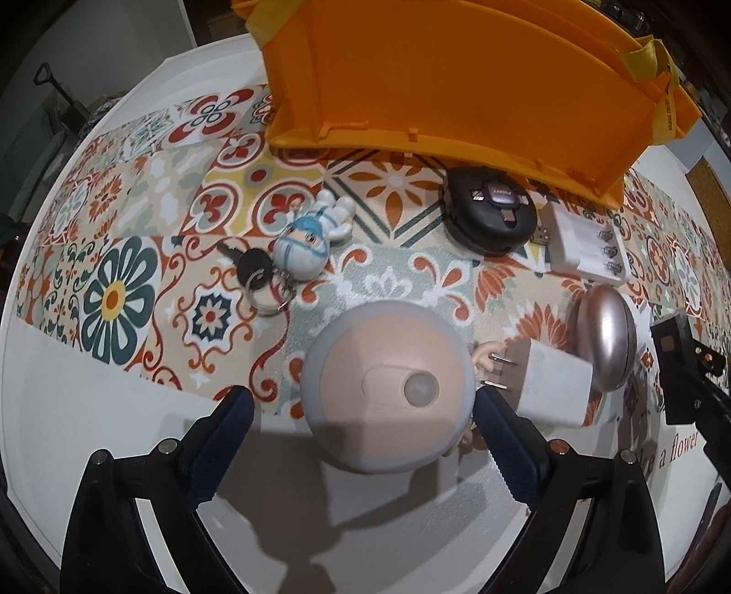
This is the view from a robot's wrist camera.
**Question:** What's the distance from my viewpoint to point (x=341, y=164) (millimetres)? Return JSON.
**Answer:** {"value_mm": 167}

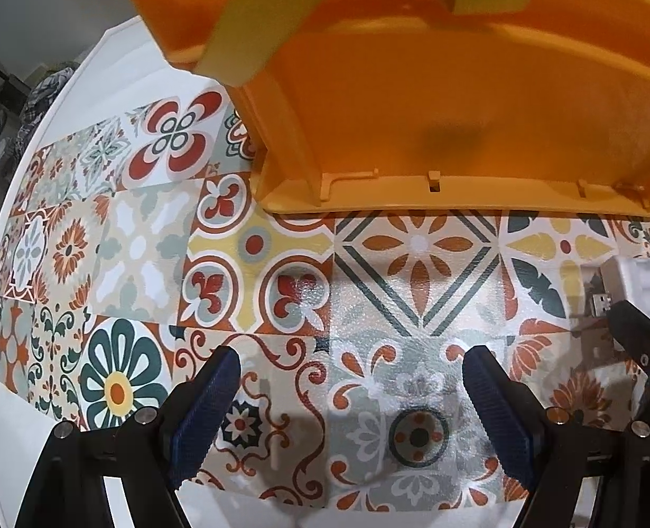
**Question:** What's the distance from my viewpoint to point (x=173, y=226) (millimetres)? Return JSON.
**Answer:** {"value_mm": 199}

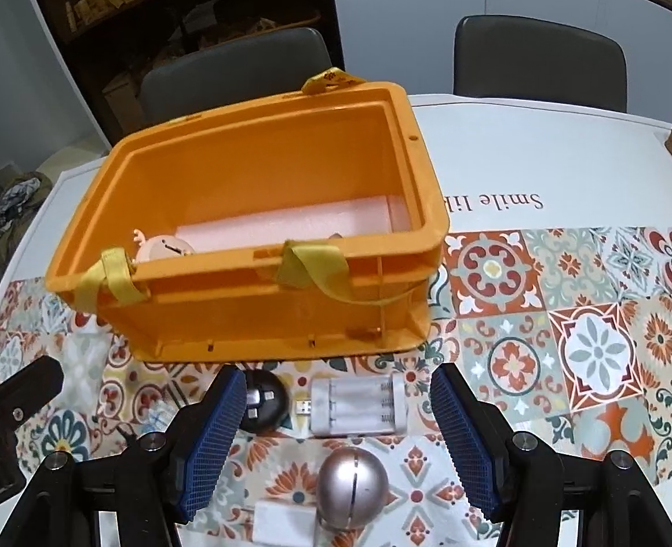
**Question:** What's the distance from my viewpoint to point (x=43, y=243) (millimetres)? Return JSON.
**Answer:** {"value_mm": 482}

